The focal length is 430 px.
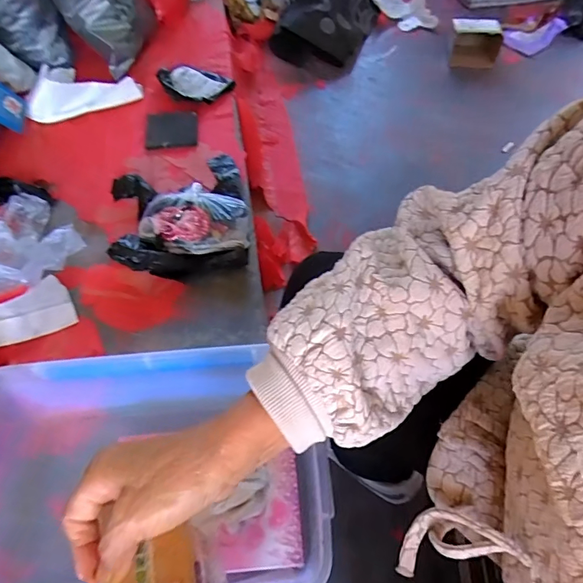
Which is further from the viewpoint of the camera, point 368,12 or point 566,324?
point 368,12

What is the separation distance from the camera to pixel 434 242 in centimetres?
28.3

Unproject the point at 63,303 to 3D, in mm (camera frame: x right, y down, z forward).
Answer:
(-336, 17, 638)

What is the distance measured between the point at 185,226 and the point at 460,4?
1529 millimetres

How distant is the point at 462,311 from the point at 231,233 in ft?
1.612

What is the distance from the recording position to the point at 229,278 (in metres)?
0.665

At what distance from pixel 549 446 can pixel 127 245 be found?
0.590m

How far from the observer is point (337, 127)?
1179 millimetres

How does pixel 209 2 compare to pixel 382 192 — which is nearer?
pixel 382 192

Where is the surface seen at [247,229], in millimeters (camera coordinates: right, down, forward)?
(-72, -101, 708)

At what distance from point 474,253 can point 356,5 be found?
4.970 ft

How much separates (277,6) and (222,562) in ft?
5.520

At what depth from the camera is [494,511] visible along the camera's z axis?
0.291 m

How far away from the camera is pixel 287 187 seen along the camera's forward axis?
1034 millimetres

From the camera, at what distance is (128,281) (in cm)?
63.5

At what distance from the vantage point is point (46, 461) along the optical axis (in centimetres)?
54.2

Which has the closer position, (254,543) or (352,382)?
(352,382)

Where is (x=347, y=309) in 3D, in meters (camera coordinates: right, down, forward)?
(0.034, 0.011, 0.261)

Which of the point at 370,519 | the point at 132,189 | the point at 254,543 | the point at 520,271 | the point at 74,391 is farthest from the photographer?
the point at 132,189

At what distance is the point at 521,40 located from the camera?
4.519 feet

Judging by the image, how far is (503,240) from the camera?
23.0cm

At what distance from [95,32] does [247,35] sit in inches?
24.61

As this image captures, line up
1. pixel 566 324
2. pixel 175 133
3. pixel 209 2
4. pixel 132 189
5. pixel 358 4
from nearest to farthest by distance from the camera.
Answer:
1. pixel 566 324
2. pixel 132 189
3. pixel 175 133
4. pixel 209 2
5. pixel 358 4
